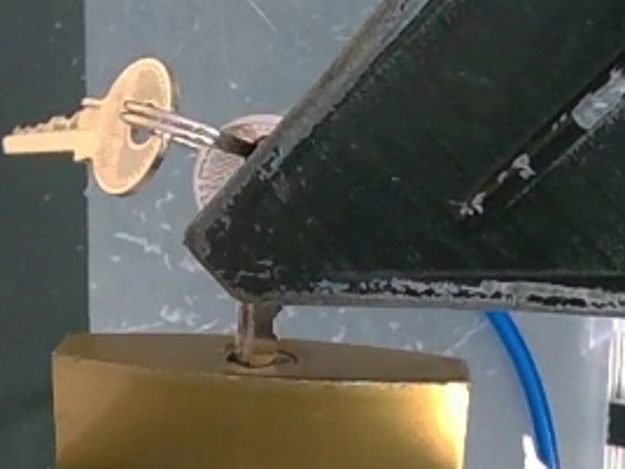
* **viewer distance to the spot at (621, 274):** 4in
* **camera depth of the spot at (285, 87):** 18in
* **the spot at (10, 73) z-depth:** 15in
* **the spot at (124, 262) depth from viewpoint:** 16in
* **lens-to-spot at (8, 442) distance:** 15in
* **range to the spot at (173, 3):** 16in
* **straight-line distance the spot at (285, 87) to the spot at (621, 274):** 14in
